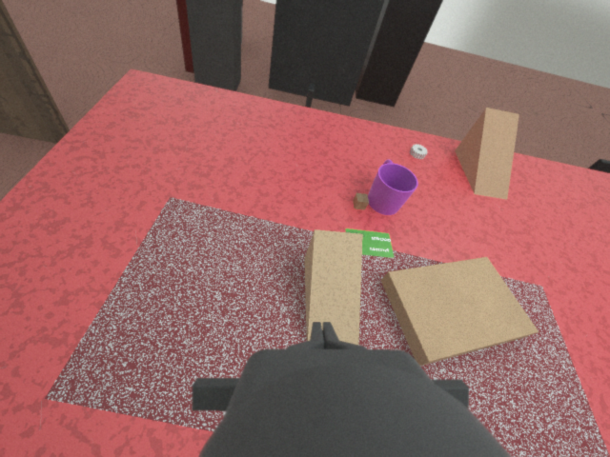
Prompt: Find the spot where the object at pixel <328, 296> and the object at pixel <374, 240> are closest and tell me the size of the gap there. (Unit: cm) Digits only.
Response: 1.7

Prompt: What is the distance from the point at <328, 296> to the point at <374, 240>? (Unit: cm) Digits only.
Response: 17.1

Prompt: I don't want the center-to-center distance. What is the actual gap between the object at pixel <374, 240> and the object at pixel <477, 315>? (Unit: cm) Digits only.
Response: 3.8

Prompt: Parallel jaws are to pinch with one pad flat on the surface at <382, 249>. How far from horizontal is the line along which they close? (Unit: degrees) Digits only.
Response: 90

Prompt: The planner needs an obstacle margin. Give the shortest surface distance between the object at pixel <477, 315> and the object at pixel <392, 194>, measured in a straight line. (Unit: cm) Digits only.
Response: 13.0

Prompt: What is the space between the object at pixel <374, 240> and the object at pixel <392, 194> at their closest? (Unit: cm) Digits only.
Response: 4.6

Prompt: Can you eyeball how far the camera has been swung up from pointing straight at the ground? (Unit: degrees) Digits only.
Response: 38

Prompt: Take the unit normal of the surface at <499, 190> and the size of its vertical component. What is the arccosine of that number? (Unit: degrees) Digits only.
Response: 38

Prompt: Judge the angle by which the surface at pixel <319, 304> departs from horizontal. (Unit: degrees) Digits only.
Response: 28

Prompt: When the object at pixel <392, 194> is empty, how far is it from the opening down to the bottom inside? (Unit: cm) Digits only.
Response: 6.7

